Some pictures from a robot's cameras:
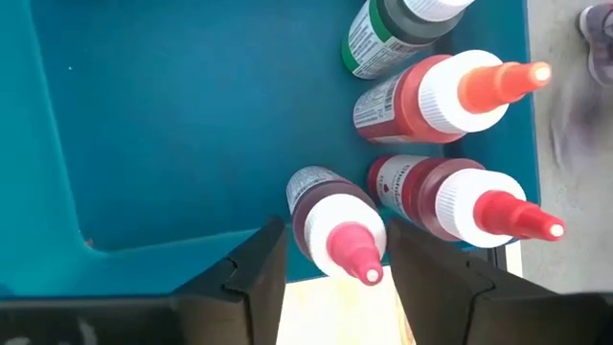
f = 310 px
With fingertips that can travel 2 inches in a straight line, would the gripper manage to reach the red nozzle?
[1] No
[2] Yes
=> 2
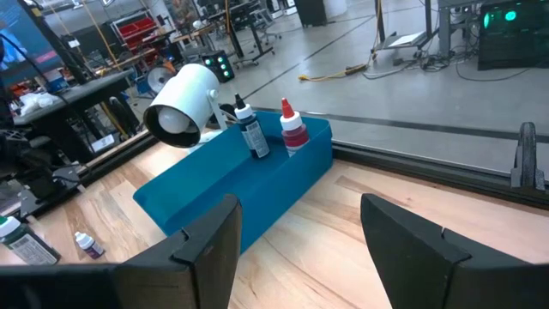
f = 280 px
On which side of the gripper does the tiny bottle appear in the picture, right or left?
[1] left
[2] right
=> 1
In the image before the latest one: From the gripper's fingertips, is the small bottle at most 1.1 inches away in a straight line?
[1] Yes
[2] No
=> 1
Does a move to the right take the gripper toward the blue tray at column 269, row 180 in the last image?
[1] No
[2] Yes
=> 1
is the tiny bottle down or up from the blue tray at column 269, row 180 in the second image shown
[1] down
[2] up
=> 2
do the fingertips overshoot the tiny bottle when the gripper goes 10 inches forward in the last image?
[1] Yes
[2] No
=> 2
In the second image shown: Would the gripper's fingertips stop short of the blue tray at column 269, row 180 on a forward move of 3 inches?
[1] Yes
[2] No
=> 1
